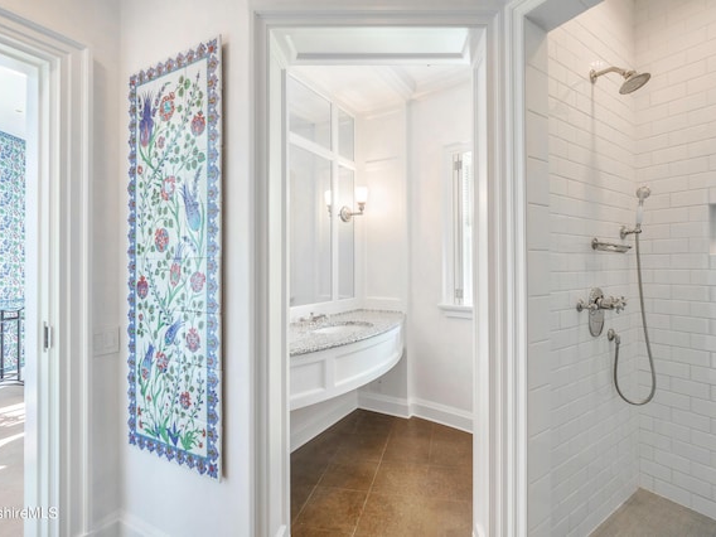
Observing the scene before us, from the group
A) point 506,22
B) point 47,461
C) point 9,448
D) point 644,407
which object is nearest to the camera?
point 506,22

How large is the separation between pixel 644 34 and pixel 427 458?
2.92m

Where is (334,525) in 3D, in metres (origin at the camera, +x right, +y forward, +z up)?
(-0.12, 1.73, -1.30)

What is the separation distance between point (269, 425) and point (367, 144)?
8.77ft

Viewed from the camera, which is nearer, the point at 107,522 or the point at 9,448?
the point at 107,522

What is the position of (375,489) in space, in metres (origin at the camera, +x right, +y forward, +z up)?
(0.10, 2.01, -1.31)

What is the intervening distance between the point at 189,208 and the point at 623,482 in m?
2.61

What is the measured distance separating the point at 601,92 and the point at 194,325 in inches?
86.1

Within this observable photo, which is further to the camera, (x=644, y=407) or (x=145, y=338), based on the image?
(x=644, y=407)

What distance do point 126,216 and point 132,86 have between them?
22.9 inches

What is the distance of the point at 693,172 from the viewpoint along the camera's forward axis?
1736mm

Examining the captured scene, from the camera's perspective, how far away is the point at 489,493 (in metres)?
1.22

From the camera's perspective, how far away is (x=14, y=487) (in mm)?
2122

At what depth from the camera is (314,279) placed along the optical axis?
2.76m

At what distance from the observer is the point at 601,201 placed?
5.44 feet

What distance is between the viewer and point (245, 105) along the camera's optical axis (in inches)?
50.2

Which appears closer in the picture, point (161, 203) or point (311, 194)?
point (161, 203)

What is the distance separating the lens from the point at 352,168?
10.5 feet

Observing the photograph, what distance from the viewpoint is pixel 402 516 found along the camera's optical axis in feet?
5.87

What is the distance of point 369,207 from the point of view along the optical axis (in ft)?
10.6

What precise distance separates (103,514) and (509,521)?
1716 millimetres

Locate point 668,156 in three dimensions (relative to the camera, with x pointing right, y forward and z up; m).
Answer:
(1.70, 1.81, 0.61)

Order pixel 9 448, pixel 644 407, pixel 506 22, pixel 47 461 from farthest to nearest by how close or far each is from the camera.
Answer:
pixel 9 448 → pixel 644 407 → pixel 47 461 → pixel 506 22
